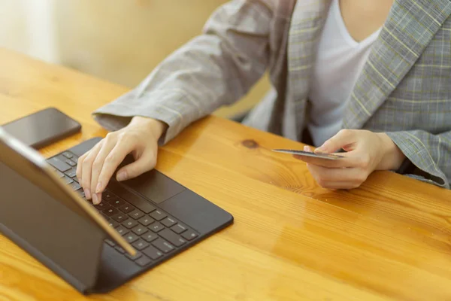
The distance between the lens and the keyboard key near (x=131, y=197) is 89.9 cm.
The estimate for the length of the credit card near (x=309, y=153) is 7.8 cm.
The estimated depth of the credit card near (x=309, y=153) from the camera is 88.7 cm.
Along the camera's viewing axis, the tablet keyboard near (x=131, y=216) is 86.7 cm out.
